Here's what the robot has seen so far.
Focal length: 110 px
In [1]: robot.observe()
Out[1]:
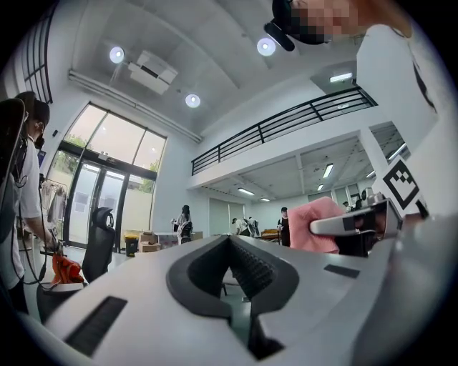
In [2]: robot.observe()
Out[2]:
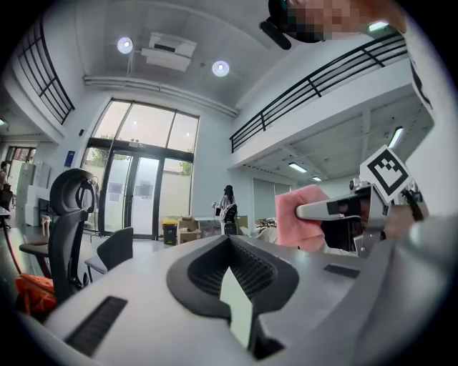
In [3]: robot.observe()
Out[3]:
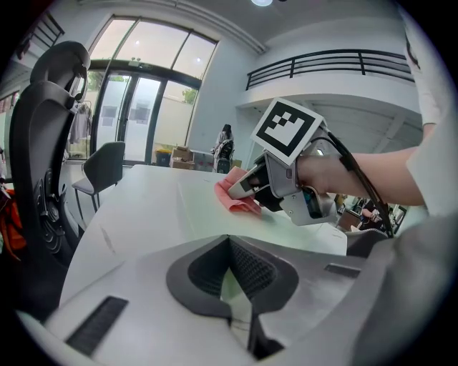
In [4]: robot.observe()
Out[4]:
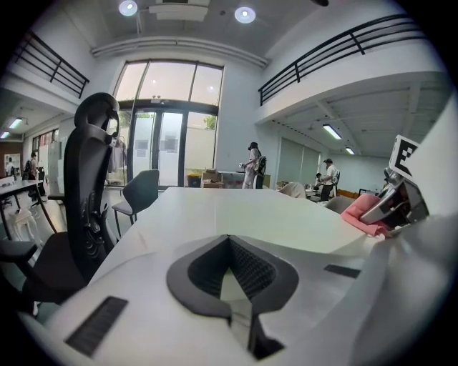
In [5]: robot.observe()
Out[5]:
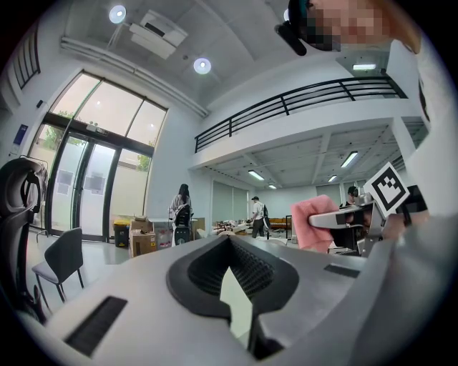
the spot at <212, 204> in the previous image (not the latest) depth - 0.4m
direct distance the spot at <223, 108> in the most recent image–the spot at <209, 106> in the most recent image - 0.7m
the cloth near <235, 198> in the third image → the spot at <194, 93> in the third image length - 3.6m
